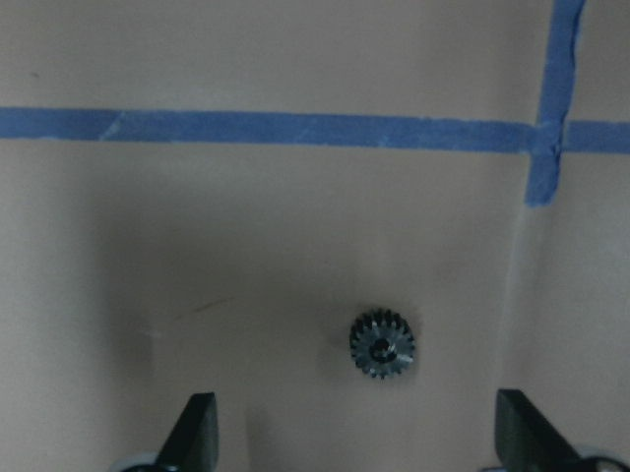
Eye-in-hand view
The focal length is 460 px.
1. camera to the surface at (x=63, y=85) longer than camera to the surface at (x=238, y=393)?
nope
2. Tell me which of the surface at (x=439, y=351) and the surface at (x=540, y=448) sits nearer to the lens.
the surface at (x=540, y=448)
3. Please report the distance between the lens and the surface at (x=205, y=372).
around 16.8 cm
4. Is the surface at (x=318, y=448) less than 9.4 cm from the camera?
nope
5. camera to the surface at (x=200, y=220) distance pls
around 15.4 cm
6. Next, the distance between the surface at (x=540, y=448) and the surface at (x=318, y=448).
around 8.7 cm
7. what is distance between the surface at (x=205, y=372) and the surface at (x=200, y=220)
around 5.7 cm
